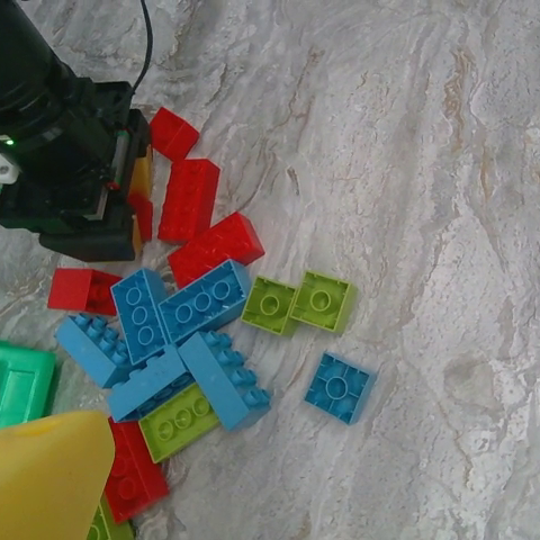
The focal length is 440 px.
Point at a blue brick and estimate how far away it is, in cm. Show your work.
Location: (226, 383)
Edges: (193, 334), (254, 422)
Span in pixels = sqrt((254 - 193)^2 + (422 - 334)^2) = 107 px
Real span ≈ 6.8 cm
Depth = focal length * real span / span in pixels = 440 * 6.8 / 107 = 28.0 cm
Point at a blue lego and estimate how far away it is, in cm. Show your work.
Location: (339, 388)
Edges: (314, 376), (365, 400)
Span in pixels = sqrt((365 - 314)^2 + (400 - 376)^2) = 56 px
Real span ≈ 3.4 cm
Depth = focal length * real span / span in pixels = 440 * 3.4 / 56 = 26.7 cm
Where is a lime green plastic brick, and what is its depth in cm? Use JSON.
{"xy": [187, 416], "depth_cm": 29.9}
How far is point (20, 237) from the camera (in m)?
0.404
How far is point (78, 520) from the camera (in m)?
0.083
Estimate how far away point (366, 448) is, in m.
0.266
